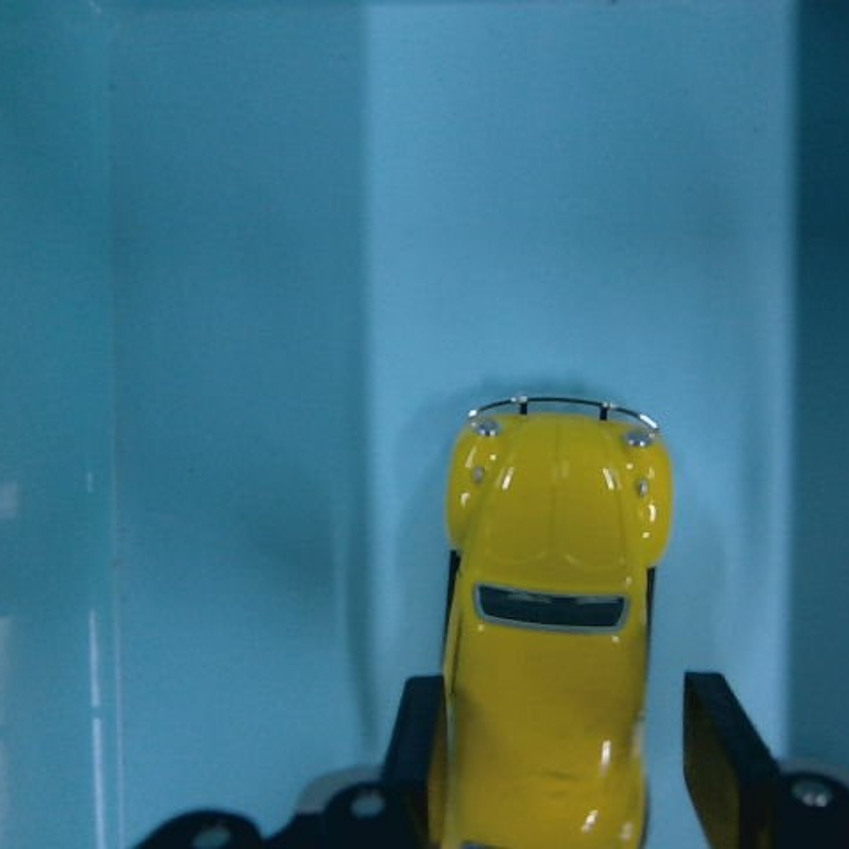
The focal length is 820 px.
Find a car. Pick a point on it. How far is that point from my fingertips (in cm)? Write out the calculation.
Where the fingertips would meet: at (564, 726), depth ~ 16.0 cm
Car: at (552, 602), depth ~ 15.3 cm
Ahead = object depth - fingertip depth = 15.3 - 16.0 = -0.7 cm
Right of the fingertips ~ -0.3 cm
Down from the fingertips ~ -2.6 cm
Total distance = sqrt(ahead**2 + right**2 + down**2) = sqrt((-0.7)**2 + (-0.3)**2 + (-2.6)**2) = 2.7 cm
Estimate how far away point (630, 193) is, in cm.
18.3
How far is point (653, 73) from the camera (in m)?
0.182
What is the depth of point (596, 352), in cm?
18.5
